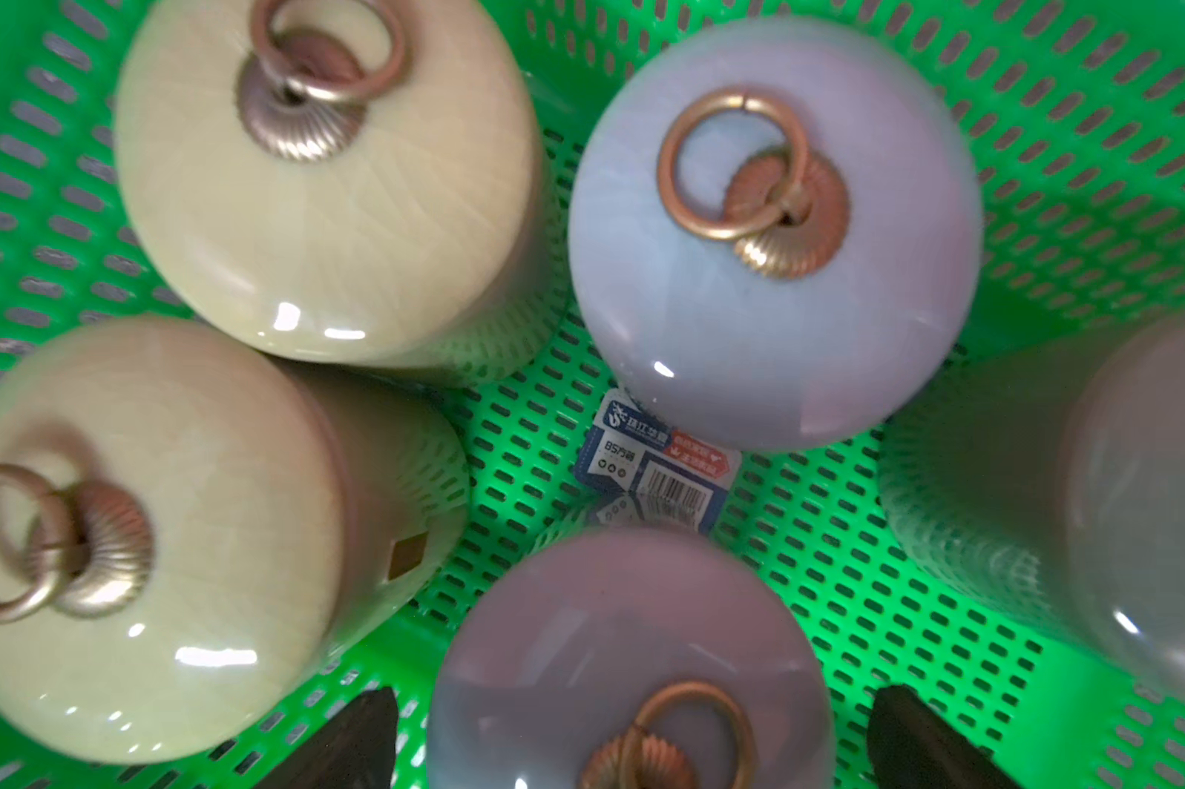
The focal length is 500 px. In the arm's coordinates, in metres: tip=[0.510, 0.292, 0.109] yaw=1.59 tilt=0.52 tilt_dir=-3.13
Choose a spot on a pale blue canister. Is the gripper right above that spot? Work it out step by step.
Pale blue canister: pixel (579, 615)
Going straight down, the gripper lands at: (627, 720)
Error right in the picture ≈ -0.010 m
Error up in the picture ≈ 0.019 m
Picture right, in the arm's axes = (cos(yaw), sin(yaw)) = (cos(1.59), sin(1.59)) = (-0.019, 1.000)
Picture up, in the arm's axes = (-sin(yaw), cos(yaw)) = (-1.000, -0.019)
Move = error right × picture right + error up × picture up = -0.010 × (-0.019, 1.000) + 0.019 × (-1.000, -0.019) = (-0.019, -0.010) m
Goal = tip + move = (0.510, 0.292) + (-0.019, -0.010) = (0.491, 0.282) m
Length of the move = √((-0.019)² + (-0.010)²) = 0.021 m
Lined up (within 0.02 m)? 0.021 ≥ 0.02, so no
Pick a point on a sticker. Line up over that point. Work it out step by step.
Sticker: pixel (652, 461)
Going straight down, the gripper lands at: (627, 720)
Error right in the picture ≈ 0.009 m
Error up in the picture ≈ 0.046 m
Picture right, in the arm's axes = (cos(yaw), sin(yaw)) = (cos(1.59), sin(1.59)) = (-0.019, 1.000)
Picture up, in the arm's axes = (-sin(yaw), cos(yaw)) = (-1.000, -0.019)
Move = error right × picture right + error up × picture up = 0.009 × (-0.019, 1.000) + 0.046 × (-1.000, -0.019) = (-0.046, 0.008) m
Goal = tip + move = (0.510, 0.292) + (-0.046, 0.008) = (0.464, 0.300) m
Length of the move = √((-0.046)² + 0.008²) = 0.047 m
Lined up before the move (within 0.02 m)? 0.047 ≥ 0.02, so no
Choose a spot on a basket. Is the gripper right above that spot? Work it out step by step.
Basket: pixel (924, 615)
Going straight down, the gripper lands at: (627, 720)
Error right in the picture ≈ 0.109 m
Error up in the picture ≈ -0.005 m (measured in the arm's xy plane; from this camera angle, the point appears above the landing spot)
Picture right, in the arm's axes = (cos(yaw), sin(yaw)) = (cos(1.59), sin(1.59)) = (-0.019, 1.000)
Picture up, in the arm's axes = (-sin(yaw), cos(yaw)) = (-1.000, -0.019)
Move = error right × picture right + error up × picture up = 0.109 × (-0.019, 1.000) + (-0.005) × (-1.000, -0.019) = (0.003, 0.109) m
Goal = tip + move = (0.510, 0.292) + (0.003, 0.109) = (0.513, 0.401) m
Length of the move = √(0.003² + 0.109²) = 0.109 m
Lined up (within 0.02 m)? 0.109 ≥ 0.02, so no
